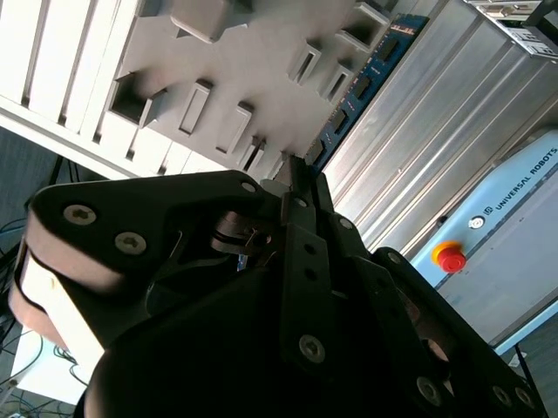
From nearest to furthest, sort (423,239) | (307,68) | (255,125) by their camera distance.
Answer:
1. (307,68)
2. (255,125)
3. (423,239)

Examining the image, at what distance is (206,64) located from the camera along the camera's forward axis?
0.337 m

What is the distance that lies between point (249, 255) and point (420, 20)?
116 mm

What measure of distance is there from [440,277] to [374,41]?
0.285 m

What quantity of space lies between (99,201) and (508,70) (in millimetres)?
396

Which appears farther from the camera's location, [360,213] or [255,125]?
[360,213]

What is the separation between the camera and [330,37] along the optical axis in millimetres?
323

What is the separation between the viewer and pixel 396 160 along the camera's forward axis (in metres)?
0.390

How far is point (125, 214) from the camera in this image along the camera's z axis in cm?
8.3

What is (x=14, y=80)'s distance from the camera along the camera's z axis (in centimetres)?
35.9

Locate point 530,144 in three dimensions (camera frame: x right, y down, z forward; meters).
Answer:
(0.255, -0.062, 0.344)

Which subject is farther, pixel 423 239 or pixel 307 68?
pixel 423 239

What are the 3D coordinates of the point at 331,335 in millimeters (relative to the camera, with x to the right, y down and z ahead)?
(12, 28, 74)

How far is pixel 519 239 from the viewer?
405mm

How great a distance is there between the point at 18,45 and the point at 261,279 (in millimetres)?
402

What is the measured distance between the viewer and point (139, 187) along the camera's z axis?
0.093 meters

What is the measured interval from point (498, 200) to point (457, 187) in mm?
48

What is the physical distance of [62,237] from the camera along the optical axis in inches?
2.74

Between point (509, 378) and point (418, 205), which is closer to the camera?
point (509, 378)

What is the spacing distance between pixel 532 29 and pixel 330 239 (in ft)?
0.660

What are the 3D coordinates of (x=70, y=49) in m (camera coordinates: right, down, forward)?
(-0.207, -0.157, 0.341)

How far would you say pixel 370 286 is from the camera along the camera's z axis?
0.093m

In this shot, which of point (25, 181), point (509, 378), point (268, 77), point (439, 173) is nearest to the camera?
point (509, 378)
